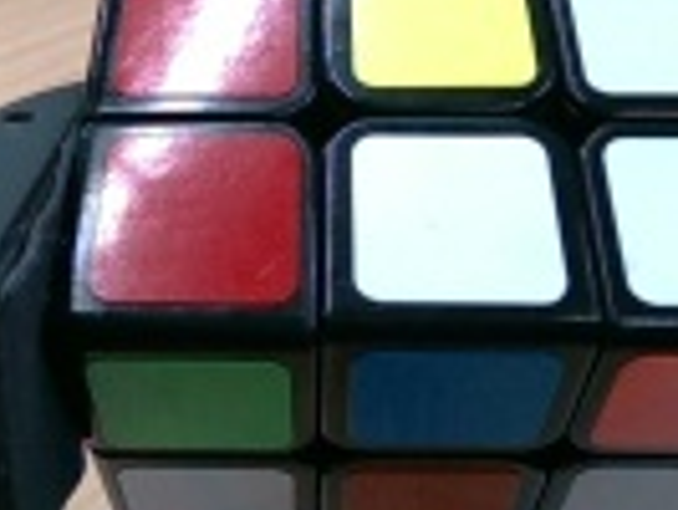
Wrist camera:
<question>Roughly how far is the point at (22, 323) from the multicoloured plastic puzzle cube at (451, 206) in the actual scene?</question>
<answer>3.2cm</answer>
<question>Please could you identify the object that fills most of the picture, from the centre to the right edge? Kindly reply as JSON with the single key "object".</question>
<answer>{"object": "puzzle cube"}</answer>
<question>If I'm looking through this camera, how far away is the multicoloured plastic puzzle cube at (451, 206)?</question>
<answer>8.3cm</answer>
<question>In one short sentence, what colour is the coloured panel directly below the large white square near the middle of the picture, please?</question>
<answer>The panel is dark blue.</answer>
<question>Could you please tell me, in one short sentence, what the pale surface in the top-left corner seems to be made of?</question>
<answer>It seems to be made of wood.</answer>
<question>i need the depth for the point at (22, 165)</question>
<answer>8.4cm</answer>
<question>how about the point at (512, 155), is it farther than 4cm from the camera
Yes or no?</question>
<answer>Yes</answer>
